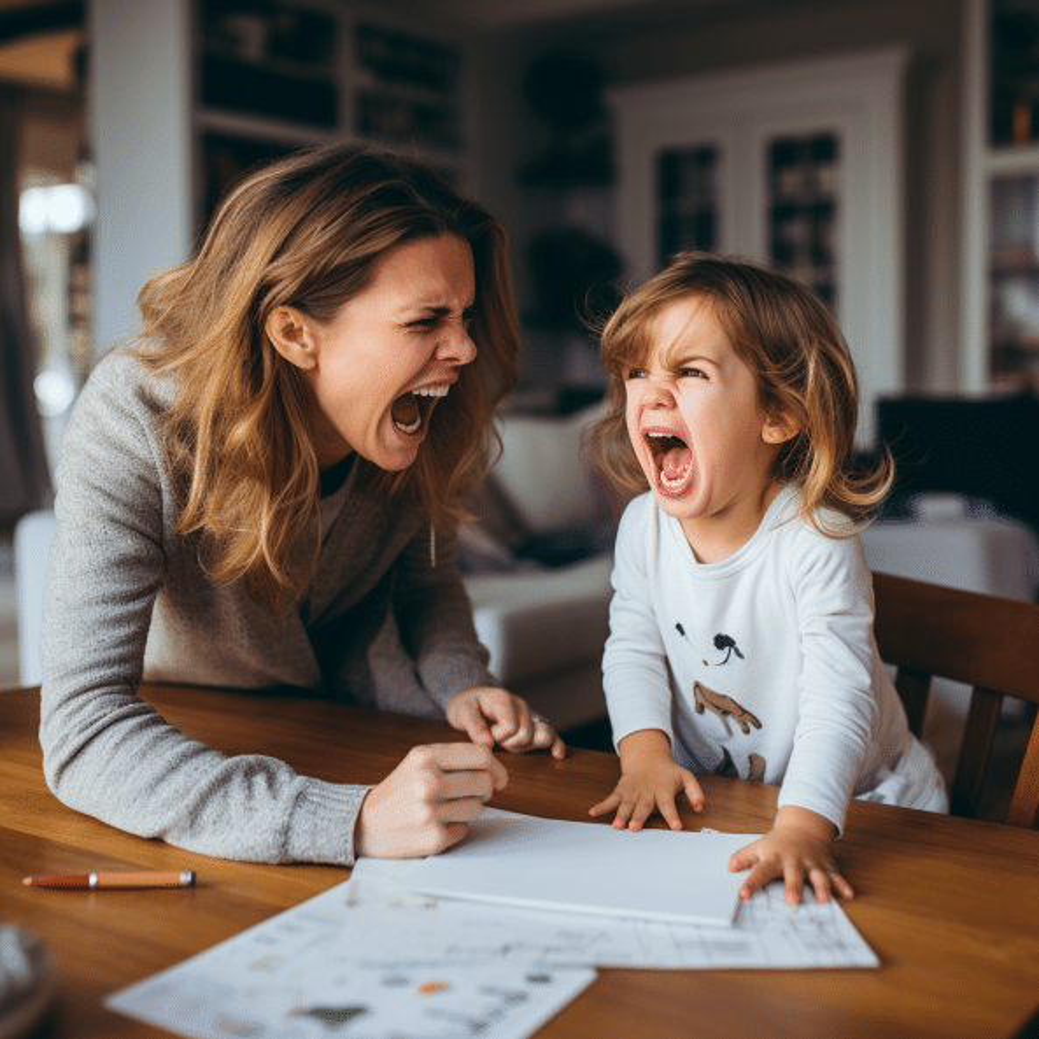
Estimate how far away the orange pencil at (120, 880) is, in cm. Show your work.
Opposite edges: (24, 881), (196, 879)
True size across the line of sight: about 11.2 cm
Size in the image = sqrt((196 - 24)^2 + (881 - 879)^2) = 172 px
Focal length: about 1150 px
Depth = focal length * true size / size in the image = 1150 * 11.2 / 172 = 74.9 cm
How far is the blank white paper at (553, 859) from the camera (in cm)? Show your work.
Opposite edges: (359, 859), (740, 899)
True size across the line of sight: about 25.9 cm
Size in the image = sqrt((740 - 359)^2 + (899 - 859)^2) = 383 px
Depth = focal length * true size / size in the image = 1150 * 25.9 / 383 = 77.8 cm
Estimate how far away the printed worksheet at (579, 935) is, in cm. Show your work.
Opposite edges: (347, 921), (855, 928)
True size across the line of sight: about 30.1 cm
Size in the image = sqrt((855 - 347)^2 + (928 - 921)^2) = 508 px
Depth = focal length * true size / size in the image = 1150 * 30.1 / 508 = 68.1 cm
